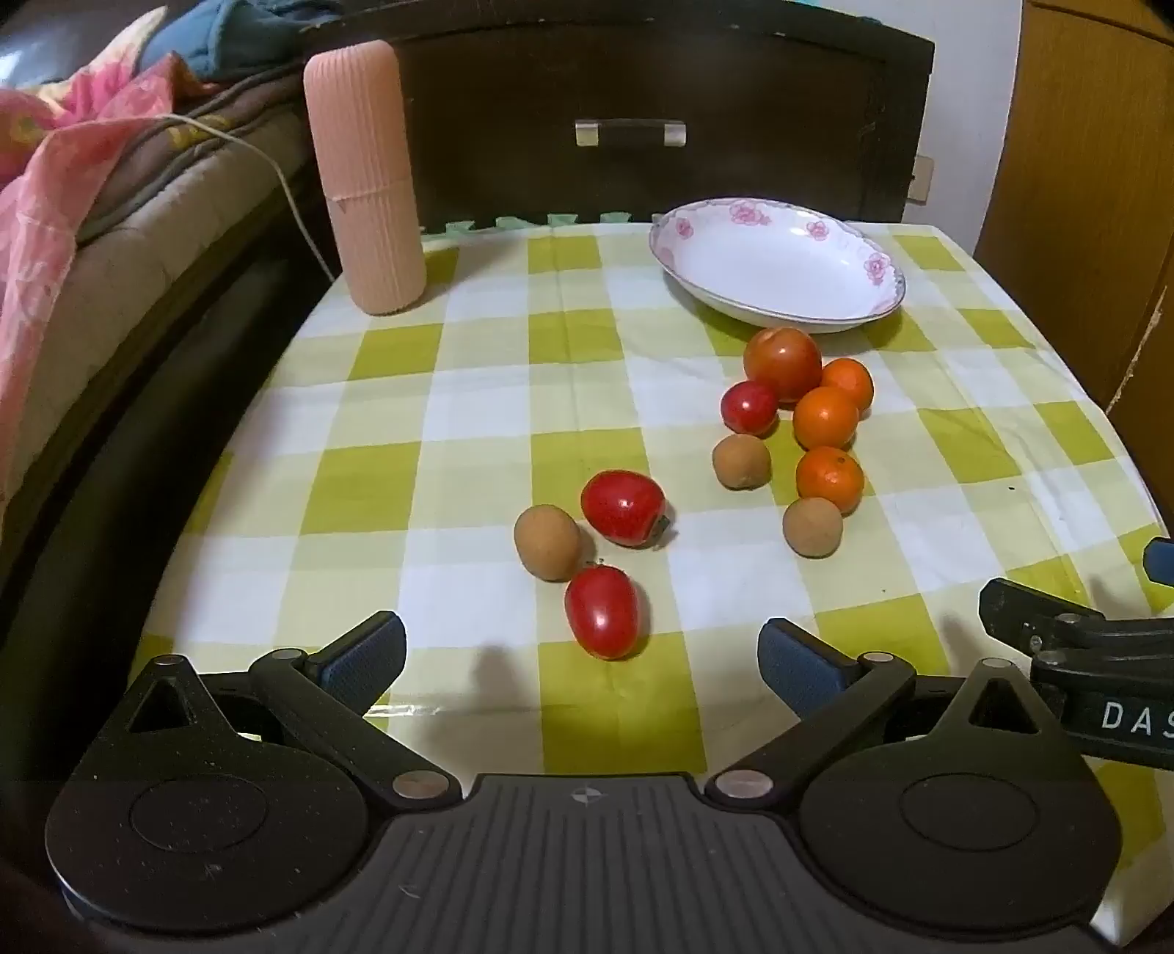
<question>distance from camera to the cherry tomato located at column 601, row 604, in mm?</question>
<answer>Approximately 191 mm.</answer>
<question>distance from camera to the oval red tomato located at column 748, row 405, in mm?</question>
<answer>Approximately 264 mm.</answer>
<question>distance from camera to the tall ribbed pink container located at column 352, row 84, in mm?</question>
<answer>Approximately 226 mm.</answer>
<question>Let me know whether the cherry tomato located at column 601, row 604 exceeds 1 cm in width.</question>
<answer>Yes.</answer>
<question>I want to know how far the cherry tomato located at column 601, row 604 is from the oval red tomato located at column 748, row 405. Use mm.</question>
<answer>Approximately 134 mm.</answer>
